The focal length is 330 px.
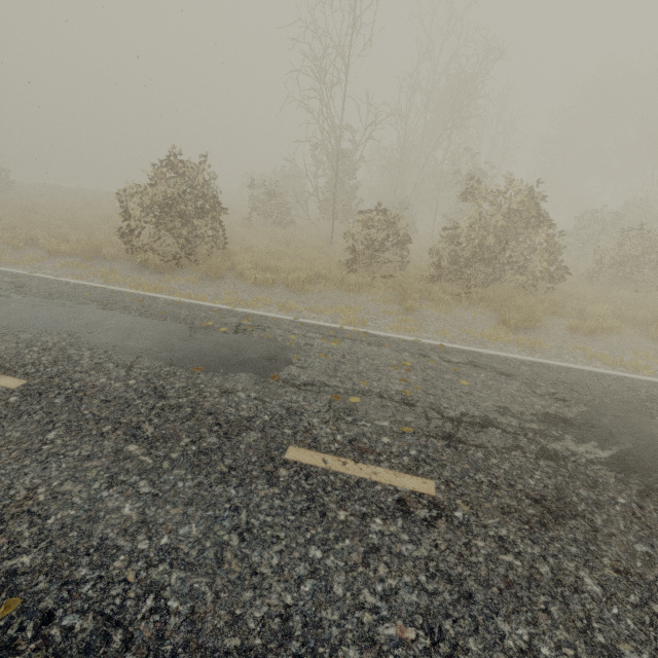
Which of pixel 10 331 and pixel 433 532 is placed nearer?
pixel 433 532

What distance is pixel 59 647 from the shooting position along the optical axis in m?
1.96

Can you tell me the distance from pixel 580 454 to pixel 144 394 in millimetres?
5198

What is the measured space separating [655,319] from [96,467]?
474 inches

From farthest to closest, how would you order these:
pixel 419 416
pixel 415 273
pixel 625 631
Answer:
pixel 415 273 → pixel 419 416 → pixel 625 631

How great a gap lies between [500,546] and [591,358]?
5.59m

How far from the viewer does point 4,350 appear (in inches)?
188

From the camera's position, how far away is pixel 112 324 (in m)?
5.84

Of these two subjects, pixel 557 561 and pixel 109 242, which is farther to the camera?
pixel 109 242

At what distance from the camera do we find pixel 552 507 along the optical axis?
3059mm

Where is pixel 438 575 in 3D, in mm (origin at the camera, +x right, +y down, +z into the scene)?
(818, 1840, 2459)

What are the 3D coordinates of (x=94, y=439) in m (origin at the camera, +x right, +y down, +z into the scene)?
(-2.41, 1.14, 3.38)

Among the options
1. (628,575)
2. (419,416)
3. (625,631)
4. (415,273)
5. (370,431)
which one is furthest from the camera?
(415,273)

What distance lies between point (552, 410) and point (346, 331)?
353 cm

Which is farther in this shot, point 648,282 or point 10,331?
point 648,282

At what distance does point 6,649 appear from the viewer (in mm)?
1938

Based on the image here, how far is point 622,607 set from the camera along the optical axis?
92.8 inches

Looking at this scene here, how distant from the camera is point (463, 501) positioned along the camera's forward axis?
120 inches

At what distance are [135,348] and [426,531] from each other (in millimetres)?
4709

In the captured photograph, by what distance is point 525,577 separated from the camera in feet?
8.17

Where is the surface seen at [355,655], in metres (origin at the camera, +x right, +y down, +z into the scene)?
(0.16, 2.00, 2.02)

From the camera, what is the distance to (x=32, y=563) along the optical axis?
2334 millimetres

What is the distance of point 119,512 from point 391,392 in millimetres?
3252
